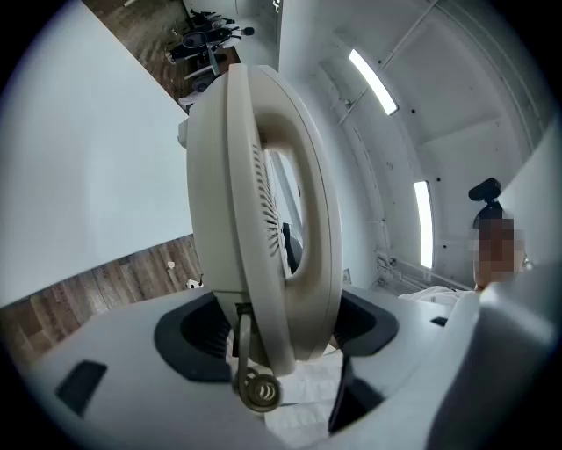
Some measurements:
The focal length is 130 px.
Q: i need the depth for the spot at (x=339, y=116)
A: 2.31 metres
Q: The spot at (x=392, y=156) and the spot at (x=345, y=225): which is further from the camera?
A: The spot at (x=345, y=225)
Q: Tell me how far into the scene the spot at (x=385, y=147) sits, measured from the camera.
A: 1.86 metres
